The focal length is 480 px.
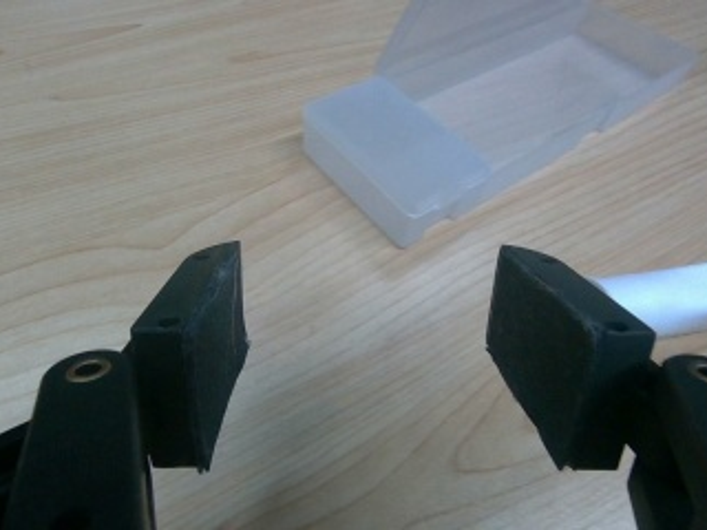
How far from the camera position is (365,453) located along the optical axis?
0.14 meters

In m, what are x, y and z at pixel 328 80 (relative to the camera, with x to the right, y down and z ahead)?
(-0.014, -0.098, 0.253)

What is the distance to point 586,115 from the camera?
233 millimetres

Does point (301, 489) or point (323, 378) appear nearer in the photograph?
point (301, 489)

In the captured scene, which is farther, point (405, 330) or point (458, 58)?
point (458, 58)

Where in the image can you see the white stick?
[705,292]

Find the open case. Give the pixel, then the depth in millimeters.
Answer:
(473,122), 243 millimeters

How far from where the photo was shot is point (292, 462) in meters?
0.14

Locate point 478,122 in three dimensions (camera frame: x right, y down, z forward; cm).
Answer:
(6.2, -7.1, 24.3)

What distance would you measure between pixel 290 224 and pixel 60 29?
0.622 ft

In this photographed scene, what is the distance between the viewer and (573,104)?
10.28 inches

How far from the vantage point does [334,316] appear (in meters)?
0.17

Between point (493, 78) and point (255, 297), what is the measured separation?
18.5 centimetres

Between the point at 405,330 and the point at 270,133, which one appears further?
the point at 270,133

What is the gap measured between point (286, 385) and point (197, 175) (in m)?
0.10

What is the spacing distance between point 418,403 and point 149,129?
170 millimetres

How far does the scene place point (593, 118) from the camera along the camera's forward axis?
23.6 centimetres

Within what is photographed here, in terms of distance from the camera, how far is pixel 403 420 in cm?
15.2

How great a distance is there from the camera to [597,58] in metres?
0.29
